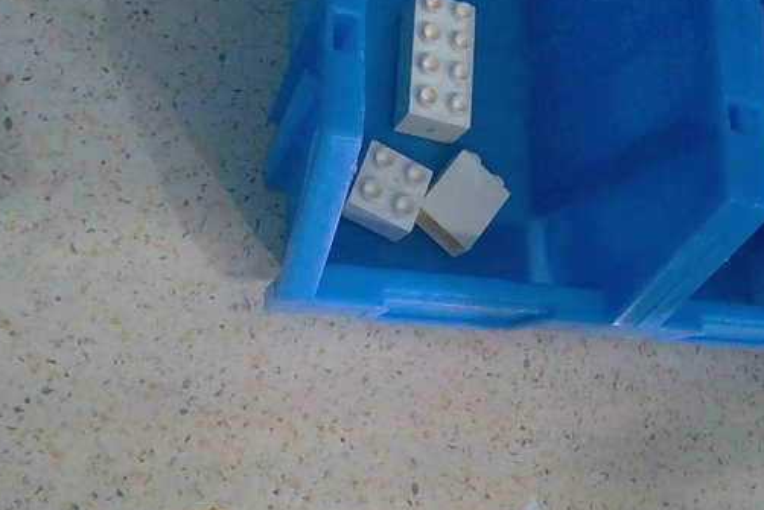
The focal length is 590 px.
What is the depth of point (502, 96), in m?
0.308
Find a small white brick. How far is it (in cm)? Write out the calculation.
Position in the image: (390, 186)
Edges: (370, 229), (405, 158)
Size in the image = √((405 − 370)² + (229 − 158)²) = 79 px
True size ≈ 3.5 cm
Distance from the camera = focal length × true size / size in the image = 590 × 3.5 / 79 = 26.1 cm
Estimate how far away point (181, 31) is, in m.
0.265
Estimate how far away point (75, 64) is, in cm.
25.0
